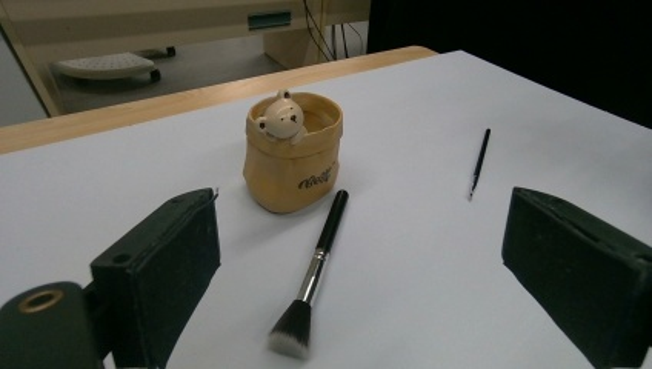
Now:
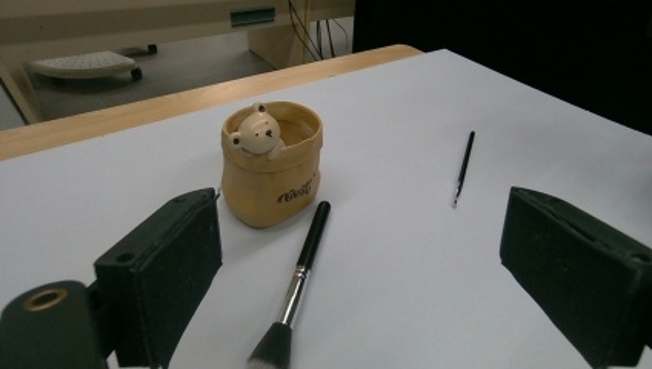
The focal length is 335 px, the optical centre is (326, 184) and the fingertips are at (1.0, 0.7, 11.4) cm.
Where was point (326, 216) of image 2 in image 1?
[344, 204]
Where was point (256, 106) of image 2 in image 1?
[281, 93]
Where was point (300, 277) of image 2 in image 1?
[319, 259]
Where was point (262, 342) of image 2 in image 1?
[282, 317]
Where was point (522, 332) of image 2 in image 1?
[526, 331]
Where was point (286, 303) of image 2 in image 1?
[306, 283]
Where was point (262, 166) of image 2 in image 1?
[285, 151]
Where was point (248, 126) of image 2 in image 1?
[273, 112]
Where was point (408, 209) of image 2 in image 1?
[424, 201]
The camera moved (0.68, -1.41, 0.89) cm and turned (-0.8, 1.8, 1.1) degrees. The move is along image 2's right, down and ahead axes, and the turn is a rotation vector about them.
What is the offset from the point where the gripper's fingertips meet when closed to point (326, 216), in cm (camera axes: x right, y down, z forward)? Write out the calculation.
Same point in image 1: (344, 204)
Lens distortion: small
Without the rotation = (344, 204) rotated by (0.8, -1.8, -1.1) degrees = (334, 199)
Shift in y = 199 - 216 = -17 px
Pixels from centre = 199 - 184 = 15 px
Depth = (focal length * move down - pixels from centre * move ahead) / shift = (335 * (-1.41) - 15 * 0.89) / (-17) = (-472.35 - 13.35) / (-17) = -485.7 / (-17) = 28.6 cm
Right of the camera = (x - centre x) * depth / focal length = (326 - 326) * 28.6 / 335 = 0.0 cm
Down from the camera = (y - centre y) * depth / focal length = (216 - 184) * 28.6 / 335 = 2.7 cm
Offset = (right, down, depth) - fingertips = (0.0, 2.7, 28.6) - (1.0, 0.7, 11.4) = (-1.0, 2.0, 17.2) cm
Between the fingers? no
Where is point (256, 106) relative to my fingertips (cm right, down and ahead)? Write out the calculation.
Same point in image 1: (281, 93)
Lens distortion: small
Without the rotation = (281, 93) rotated by (0.8, -1.8, -1.1) degrees = (268, 88)
Shift in y = 88 - 106 = -18 px
Pixels from centre = 88 - 184 = -96 px
Depth = (focal length * move down - pixels from centre * move ahead) / shift = (335 * (-1.41) - (-96) * 0.89) / (-18) = (-472.35 - (-85.44)) / (-18) = -386.91 / (-18) = 21.5 cm
Right of the camera = (x - centre x) * depth / focal length = (256 - 326) * 21.5 / 335 = -4.5 cm
Down from the camera = (y - centre y) * depth / focal length = (106 - 184) * 21.5 / 335 = -5.0 cm
Offset = (right, down, depth) - fingertips = (-4.5, -5.0, 21.5) - (1.0, 0.7, 11.4) = (-5.5, -5.7, 10.1) cm
Between the fingers? no
